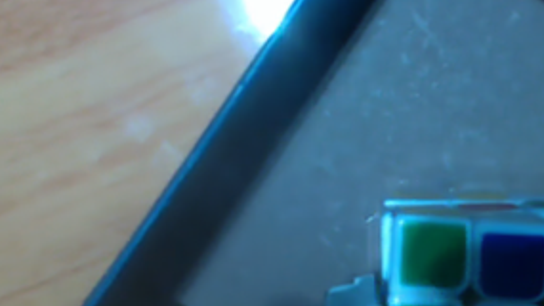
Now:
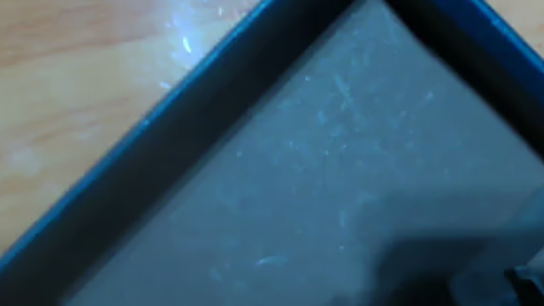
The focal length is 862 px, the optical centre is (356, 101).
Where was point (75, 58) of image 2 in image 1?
[171, 13]
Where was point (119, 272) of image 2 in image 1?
[248, 227]
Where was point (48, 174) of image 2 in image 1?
[161, 137]
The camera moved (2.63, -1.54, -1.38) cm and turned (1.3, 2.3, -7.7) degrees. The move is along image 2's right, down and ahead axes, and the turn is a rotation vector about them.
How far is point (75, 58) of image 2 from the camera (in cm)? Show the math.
In image 1: (171, 13)
Lens distortion: small
Corrected for the turn = (171, 13) rotated by (-1.3, -2.3, 7.7) degrees = (147, 5)
Parallax in x = 147 - 75 = 72 px
Pixels from centre = 147 - 356 = -209 px
Depth = (focal length * move right - pixels from centre * move ahead) / parallax = (862 * 2.63 - (-209) * (-1.38)) / 72 = (2267.06 - 288.42) / 72 = 1978.64 / 72 = 27.5 cm
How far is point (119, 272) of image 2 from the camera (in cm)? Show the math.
In image 1: (248, 227)
Lens distortion: small
Corrected for the turn = (248, 227) rotated by (-1.3, -2.3, 7.7) degrees = (195, 230)
Parallax in x = 195 - 119 = 76 px
Pixels from centre = 195 - 356 = -161 px
Depth = (focal length * move right - pixels from centre * move ahead) / parallax = (862 * 2.63 - (-161) * (-1.38)) / 76 = (2267.06 - 222.18) / 76 = 2044.88 / 76 = 26.9 cm
